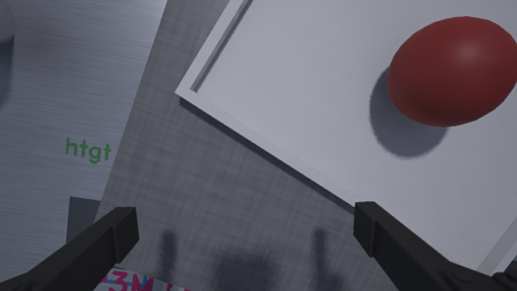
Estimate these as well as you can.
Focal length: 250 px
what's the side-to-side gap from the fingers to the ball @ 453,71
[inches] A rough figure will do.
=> 4 inches to the right
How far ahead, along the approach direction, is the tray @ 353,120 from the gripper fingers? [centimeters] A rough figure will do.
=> 8 centimeters
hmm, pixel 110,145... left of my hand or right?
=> left
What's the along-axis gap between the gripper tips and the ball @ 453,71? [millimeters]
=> 18 millimeters
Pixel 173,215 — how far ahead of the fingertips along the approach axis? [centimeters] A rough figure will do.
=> 7 centimeters
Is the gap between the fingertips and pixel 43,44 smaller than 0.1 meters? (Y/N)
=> N
